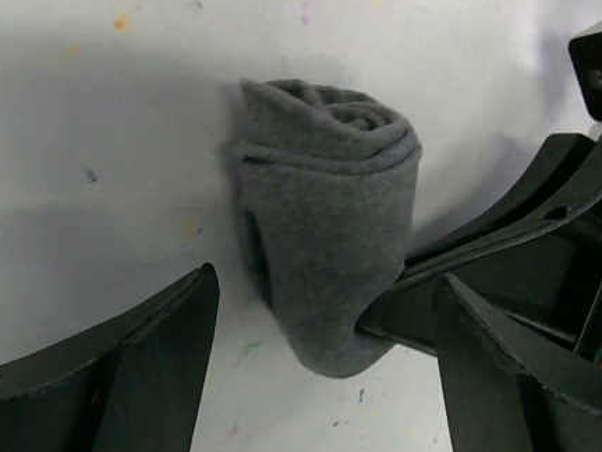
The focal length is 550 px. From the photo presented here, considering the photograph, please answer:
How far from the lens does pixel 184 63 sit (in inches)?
5.99

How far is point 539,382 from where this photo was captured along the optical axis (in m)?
0.07

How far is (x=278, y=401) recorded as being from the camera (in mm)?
204

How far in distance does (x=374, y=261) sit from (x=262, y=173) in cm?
4.4

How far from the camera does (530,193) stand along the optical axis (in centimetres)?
20.8

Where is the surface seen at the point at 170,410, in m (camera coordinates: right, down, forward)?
(-0.026, 0.038, 0.114)

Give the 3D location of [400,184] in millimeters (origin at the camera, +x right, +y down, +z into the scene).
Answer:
(28, -12, 153)

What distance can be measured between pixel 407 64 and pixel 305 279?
0.307 ft

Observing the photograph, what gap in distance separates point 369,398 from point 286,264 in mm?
100

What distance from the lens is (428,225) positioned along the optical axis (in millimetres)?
235

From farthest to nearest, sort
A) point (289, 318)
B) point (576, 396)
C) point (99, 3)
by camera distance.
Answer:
point (289, 318)
point (99, 3)
point (576, 396)

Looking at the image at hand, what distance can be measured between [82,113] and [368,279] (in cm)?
9.3

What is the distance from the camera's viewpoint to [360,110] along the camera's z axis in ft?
0.51

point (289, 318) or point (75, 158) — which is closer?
point (75, 158)

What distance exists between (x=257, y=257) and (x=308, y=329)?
0.096ft

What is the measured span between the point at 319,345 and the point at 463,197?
108mm

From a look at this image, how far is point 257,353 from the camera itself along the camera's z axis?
0.632 feet

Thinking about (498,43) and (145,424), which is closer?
(145,424)

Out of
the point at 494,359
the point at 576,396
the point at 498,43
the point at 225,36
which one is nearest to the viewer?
the point at 576,396

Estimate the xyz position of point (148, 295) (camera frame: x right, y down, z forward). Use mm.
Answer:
(-44, 20, 162)

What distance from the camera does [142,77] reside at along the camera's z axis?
14.6cm

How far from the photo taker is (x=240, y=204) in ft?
0.57

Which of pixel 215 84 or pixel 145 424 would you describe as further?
pixel 215 84
